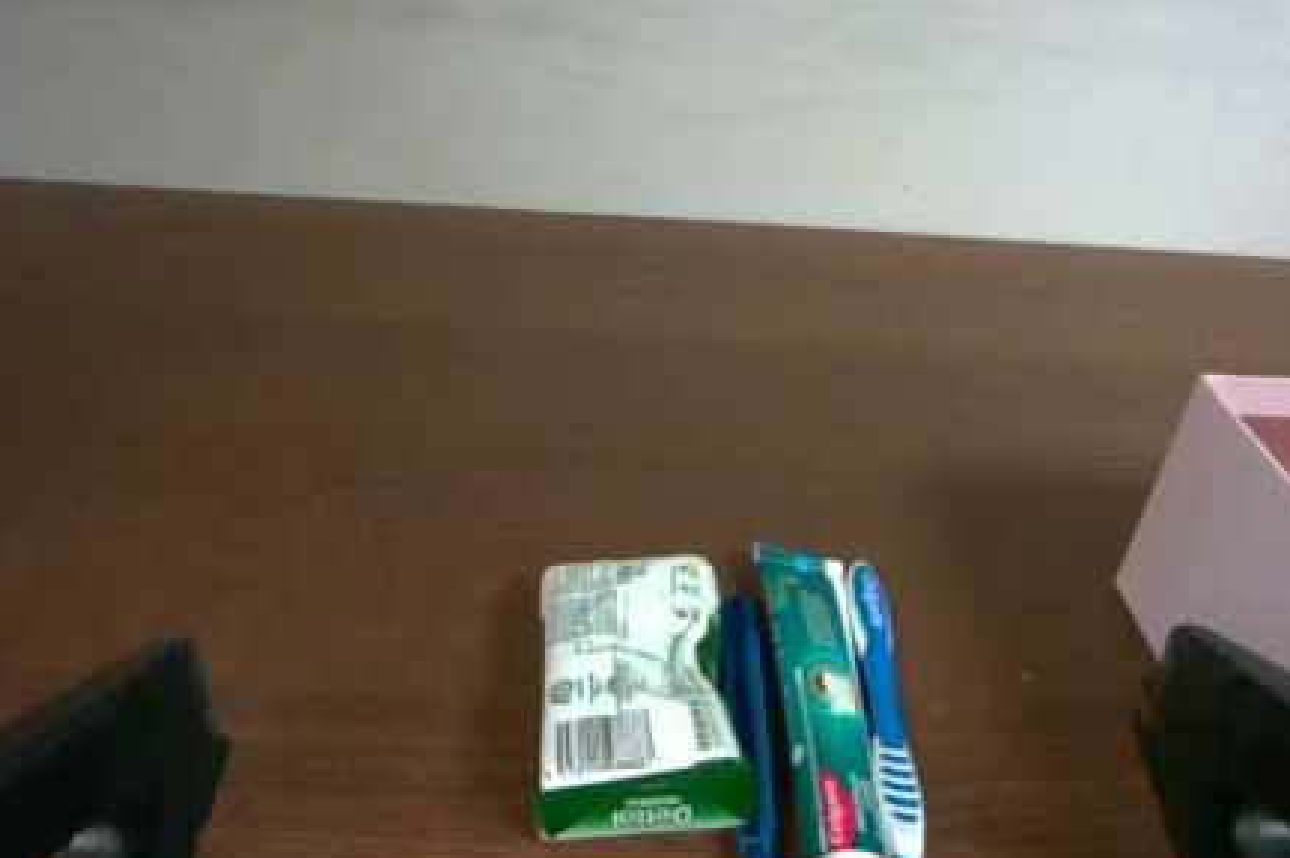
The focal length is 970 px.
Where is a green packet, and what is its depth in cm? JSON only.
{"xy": [645, 767], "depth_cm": 24.1}
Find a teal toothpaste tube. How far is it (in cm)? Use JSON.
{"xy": [802, 579], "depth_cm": 33.5}
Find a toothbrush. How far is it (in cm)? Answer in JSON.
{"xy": [871, 621], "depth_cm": 31.9}
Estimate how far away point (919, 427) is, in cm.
44.3
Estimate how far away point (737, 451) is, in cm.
41.7
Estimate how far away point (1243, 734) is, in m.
0.080
